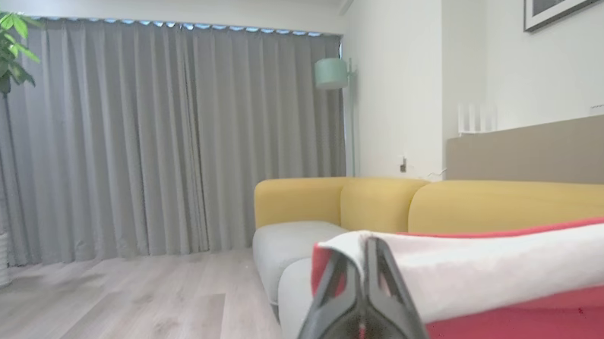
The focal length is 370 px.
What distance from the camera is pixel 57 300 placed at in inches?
92.43

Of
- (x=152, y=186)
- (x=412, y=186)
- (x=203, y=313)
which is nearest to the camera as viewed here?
(x=412, y=186)

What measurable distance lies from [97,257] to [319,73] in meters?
2.545

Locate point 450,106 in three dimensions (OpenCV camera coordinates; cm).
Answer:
(80.4, -34.5, 197.7)

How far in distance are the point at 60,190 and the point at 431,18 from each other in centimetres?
325.0

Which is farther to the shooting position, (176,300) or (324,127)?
(324,127)

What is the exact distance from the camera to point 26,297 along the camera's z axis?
8.046 ft

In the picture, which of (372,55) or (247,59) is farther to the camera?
(247,59)

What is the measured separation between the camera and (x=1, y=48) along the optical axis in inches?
108.24

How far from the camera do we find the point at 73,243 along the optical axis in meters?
3.448

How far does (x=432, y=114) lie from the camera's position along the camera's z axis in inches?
81.54

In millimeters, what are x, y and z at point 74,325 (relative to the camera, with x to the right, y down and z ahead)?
(-1138, 785, 1925)

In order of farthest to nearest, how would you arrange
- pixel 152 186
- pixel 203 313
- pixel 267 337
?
pixel 152 186 → pixel 203 313 → pixel 267 337

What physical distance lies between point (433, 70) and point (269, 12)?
87.53 inches

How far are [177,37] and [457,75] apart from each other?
2665mm

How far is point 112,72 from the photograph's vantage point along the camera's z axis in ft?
11.795

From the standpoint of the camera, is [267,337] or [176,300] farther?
[176,300]

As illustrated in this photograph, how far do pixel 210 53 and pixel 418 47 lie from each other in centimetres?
213.9

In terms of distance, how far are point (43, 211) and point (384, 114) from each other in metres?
2.968

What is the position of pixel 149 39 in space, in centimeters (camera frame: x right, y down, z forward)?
(-132.3, -113.5, 365.7)

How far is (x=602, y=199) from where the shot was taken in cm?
76.5

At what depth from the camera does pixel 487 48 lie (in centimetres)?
196.4

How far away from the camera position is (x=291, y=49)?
3.852m
